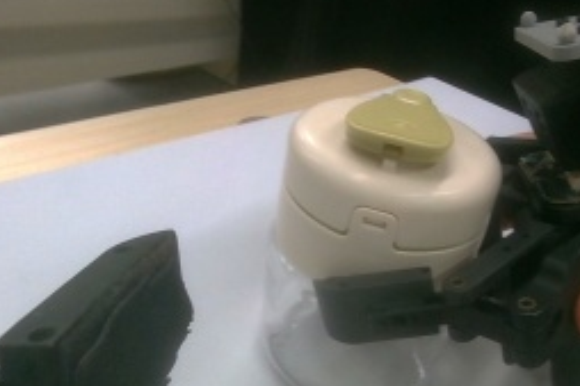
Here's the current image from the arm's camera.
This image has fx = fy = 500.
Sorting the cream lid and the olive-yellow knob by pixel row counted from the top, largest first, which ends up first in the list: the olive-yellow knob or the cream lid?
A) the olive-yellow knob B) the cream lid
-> B
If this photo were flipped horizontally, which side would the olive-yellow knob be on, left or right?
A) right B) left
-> B
